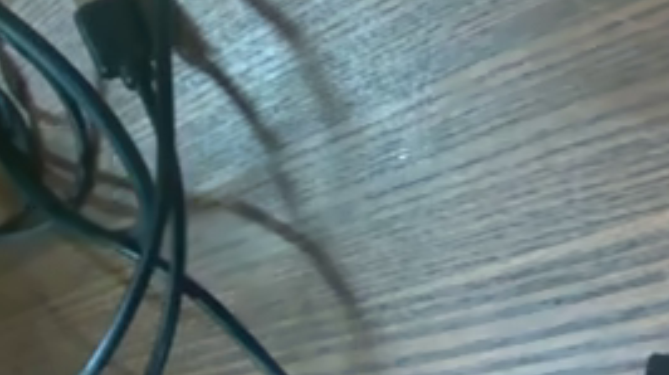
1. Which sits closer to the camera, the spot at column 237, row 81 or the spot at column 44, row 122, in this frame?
The spot at column 237, row 81
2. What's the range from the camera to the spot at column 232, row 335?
20.3 centimetres
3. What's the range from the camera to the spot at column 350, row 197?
17.1 centimetres
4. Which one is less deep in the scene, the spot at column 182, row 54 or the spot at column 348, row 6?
The spot at column 348, row 6
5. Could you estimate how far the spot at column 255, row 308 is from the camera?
19.6 centimetres
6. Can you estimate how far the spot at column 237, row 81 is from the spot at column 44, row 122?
7.0 centimetres
